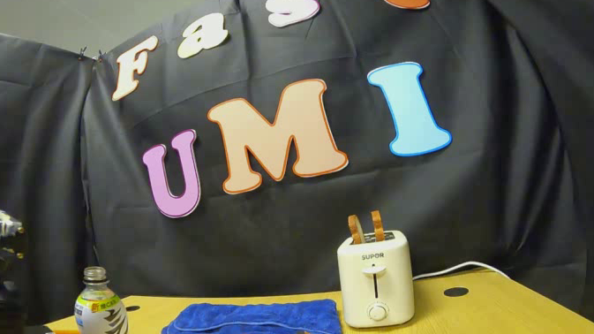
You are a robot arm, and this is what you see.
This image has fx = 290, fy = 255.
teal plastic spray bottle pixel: Teal plastic spray bottle not visible
deeper of pixel [414, 64] and the bottle: Pixel [414, 64]
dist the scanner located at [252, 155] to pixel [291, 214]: No scanner visible
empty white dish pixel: Not found
